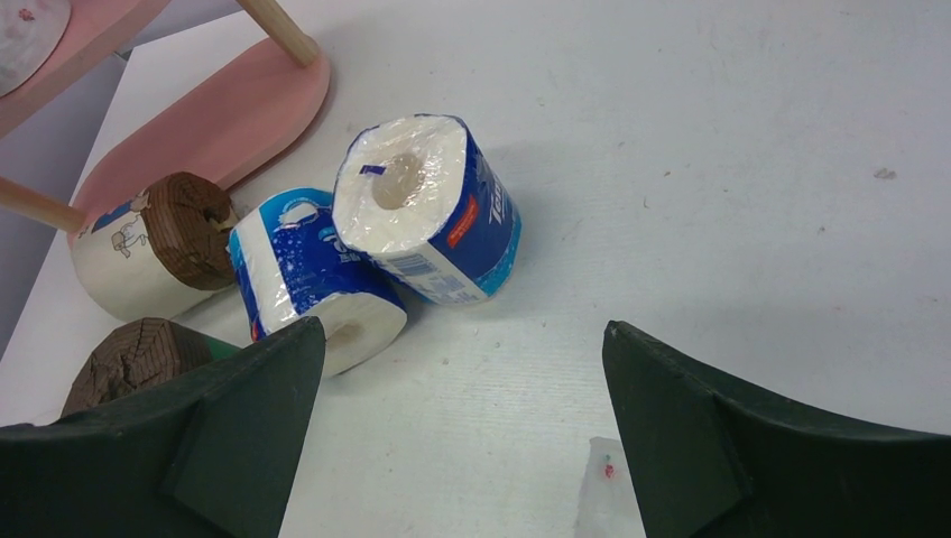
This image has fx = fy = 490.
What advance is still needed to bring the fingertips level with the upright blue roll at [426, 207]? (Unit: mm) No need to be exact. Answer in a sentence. The gripper's remaining advance to be level with the upright blue roll at [426, 207] is 138 mm.
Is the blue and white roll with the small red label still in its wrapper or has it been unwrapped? It is still in its plastic wrapper.
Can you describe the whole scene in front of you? I'm looking down at a pale grey-white surface with a few wrapped rolls grouped on the left, two in blue and white packaging and others with brown ends. Behind them is a pink rack-like object with wooden rods. My two dark gripper fingers reach in from the bottom of the view, and a clear or whitish item with a small red mark is partly visible near the right one.
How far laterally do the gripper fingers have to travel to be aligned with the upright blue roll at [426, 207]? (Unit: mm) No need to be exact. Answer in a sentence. For the fingers to line up with the upright blue roll at [426, 207], the hand should shift 24 mm left.
